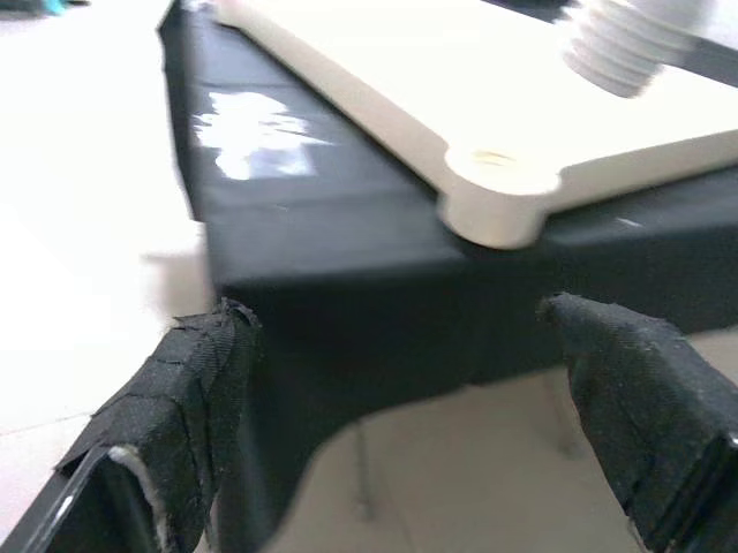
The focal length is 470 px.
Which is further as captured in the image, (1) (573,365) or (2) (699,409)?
(1) (573,365)

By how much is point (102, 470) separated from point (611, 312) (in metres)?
0.09

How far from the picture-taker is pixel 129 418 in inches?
2.48

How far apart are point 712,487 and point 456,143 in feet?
0.71

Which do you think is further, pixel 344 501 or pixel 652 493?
pixel 344 501

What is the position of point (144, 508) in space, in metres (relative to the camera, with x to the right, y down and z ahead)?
(-0.031, 0.031, 0.063)

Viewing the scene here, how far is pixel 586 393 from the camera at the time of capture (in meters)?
0.09

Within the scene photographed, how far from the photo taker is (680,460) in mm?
65

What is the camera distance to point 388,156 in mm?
310

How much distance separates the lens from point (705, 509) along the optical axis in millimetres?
63

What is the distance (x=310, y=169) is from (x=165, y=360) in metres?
0.22

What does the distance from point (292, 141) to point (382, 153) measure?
0.199 ft

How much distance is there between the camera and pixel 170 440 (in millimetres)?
65

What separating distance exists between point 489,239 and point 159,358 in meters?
0.18

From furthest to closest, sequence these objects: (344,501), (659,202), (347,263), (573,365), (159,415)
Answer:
(344,501), (659,202), (347,263), (573,365), (159,415)

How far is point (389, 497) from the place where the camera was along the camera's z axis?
0.81m

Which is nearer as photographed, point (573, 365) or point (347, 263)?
point (573, 365)

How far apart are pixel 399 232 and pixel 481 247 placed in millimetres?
42

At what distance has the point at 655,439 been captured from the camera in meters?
0.07

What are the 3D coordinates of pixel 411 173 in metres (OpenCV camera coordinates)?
(0.026, -0.065, 0.294)

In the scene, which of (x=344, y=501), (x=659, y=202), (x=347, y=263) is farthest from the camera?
(x=344, y=501)

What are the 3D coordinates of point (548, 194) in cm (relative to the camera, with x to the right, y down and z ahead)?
(8.3, -3.9, 21.8)

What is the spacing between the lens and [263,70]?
423 mm
